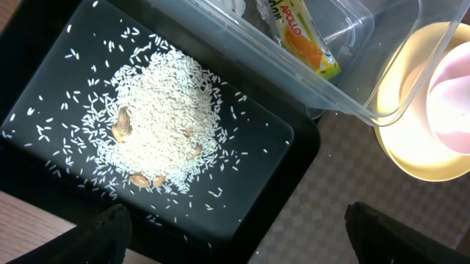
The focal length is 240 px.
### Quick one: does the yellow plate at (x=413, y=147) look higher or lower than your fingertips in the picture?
higher

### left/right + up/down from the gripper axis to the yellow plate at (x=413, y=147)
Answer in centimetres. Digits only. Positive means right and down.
+22.1, +7.4

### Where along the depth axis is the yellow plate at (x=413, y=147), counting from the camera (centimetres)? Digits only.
29.4

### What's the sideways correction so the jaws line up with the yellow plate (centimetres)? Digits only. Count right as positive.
+22.1

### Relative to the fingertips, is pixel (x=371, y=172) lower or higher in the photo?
higher

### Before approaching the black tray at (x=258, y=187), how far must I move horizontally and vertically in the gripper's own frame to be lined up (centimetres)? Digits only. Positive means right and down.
+2.5, +10.0

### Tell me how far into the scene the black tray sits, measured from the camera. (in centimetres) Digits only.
26.7

